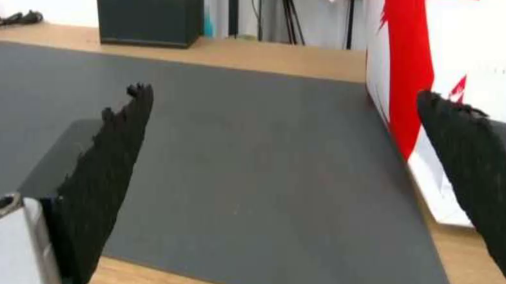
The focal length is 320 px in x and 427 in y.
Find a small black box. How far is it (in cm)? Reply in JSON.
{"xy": [137, 14], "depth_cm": 67.3}
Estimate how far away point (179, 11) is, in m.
0.667
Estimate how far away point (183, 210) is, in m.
0.264
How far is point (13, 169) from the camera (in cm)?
31.0
